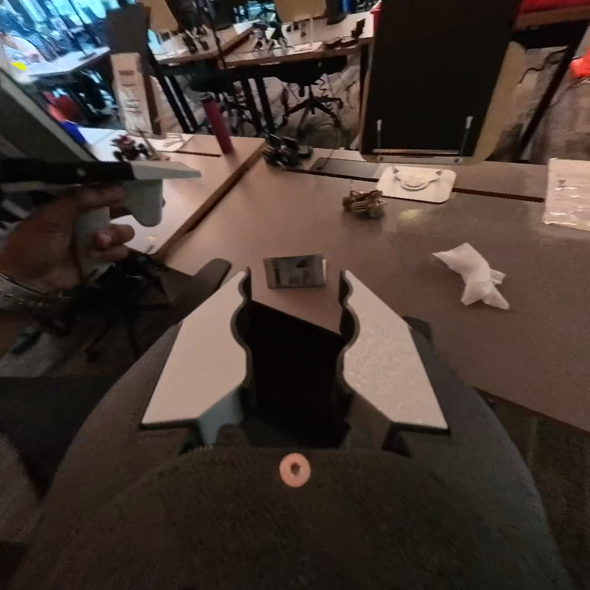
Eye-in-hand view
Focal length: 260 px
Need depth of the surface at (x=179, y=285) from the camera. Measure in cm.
98.4 centimetres
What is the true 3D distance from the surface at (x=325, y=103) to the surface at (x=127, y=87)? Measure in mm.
2293 millimetres
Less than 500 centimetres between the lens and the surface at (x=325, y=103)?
yes
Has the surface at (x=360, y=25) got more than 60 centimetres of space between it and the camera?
yes
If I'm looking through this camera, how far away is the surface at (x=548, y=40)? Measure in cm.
127.5 centimetres
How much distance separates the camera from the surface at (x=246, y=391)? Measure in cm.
7.1 centimetres
